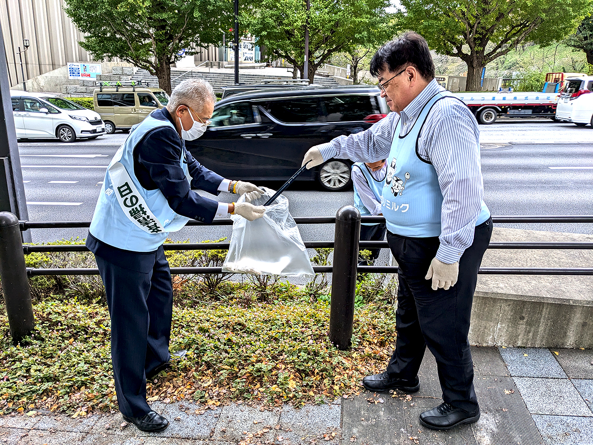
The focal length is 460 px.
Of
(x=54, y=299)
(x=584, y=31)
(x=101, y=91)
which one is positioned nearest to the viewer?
(x=54, y=299)

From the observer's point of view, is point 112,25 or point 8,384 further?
point 112,25

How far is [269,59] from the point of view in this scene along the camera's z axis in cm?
3019

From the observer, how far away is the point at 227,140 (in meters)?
9.04

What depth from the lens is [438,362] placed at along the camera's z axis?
2426mm

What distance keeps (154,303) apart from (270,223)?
34.0 inches

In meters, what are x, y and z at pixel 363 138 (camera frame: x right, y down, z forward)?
(0.39, -0.50, 2.72)

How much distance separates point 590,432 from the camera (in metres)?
2.48

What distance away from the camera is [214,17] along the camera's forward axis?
24172 millimetres

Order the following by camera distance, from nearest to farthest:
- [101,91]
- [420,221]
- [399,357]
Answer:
1. [420,221]
2. [399,357]
3. [101,91]

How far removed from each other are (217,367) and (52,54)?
136ft

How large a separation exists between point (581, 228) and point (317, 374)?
5865 millimetres

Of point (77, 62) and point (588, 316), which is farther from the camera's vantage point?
point (77, 62)

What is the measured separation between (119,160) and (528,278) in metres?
2.99

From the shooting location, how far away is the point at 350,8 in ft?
81.0

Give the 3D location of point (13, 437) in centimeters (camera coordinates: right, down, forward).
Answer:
(-151, 115, 246)

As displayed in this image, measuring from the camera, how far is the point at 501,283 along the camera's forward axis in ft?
11.0

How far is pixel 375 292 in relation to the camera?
4020 millimetres

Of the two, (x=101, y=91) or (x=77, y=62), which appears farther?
(x=77, y=62)

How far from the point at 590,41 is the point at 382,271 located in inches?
1527

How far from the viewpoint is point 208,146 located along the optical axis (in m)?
9.13

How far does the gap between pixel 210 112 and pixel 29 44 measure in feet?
132

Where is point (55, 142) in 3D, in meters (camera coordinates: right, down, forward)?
(-8.99, -2.98, 17.17)
